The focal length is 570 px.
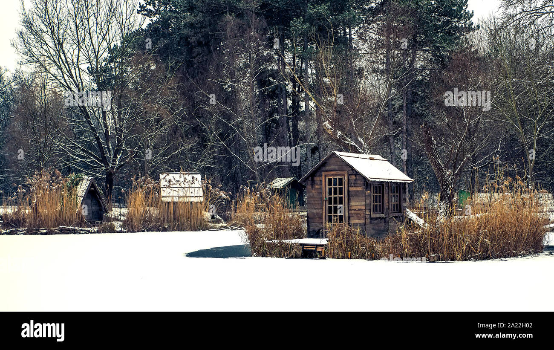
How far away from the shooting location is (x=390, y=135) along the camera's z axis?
106 feet

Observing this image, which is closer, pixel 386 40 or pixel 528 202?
pixel 528 202

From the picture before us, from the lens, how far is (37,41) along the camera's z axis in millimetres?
26453

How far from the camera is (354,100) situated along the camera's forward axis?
26.6 meters

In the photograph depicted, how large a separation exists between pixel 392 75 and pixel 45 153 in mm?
19382

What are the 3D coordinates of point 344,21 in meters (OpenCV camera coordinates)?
(3.43, -7.79, 28.91)

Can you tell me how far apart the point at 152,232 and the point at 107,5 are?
12.5 metres

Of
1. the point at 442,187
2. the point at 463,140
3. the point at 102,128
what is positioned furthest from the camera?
the point at 102,128

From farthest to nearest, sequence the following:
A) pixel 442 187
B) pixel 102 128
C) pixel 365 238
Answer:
pixel 102 128
pixel 442 187
pixel 365 238

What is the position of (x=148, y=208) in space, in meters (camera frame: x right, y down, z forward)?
(-4.84, 1.27, 21.52)

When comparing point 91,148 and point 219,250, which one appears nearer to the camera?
point 219,250

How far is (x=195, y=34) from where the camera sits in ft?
106

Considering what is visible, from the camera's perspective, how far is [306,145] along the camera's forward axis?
33.1m

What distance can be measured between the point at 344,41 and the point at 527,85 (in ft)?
33.1

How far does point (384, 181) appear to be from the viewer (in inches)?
584

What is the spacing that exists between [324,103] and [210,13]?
32.7 ft

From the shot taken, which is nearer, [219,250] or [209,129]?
[219,250]

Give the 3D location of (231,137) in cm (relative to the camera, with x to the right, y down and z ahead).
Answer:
(-255, -211, 3200)

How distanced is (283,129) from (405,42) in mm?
8202

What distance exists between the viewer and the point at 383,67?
30688mm

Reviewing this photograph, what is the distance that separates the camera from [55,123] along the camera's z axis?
29.9m

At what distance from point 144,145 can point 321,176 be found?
16320 mm

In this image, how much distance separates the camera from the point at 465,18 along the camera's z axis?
31.1 m
